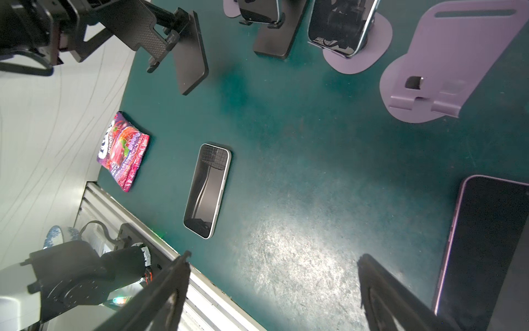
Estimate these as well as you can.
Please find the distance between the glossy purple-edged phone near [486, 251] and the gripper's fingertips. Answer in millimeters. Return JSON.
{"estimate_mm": 217}
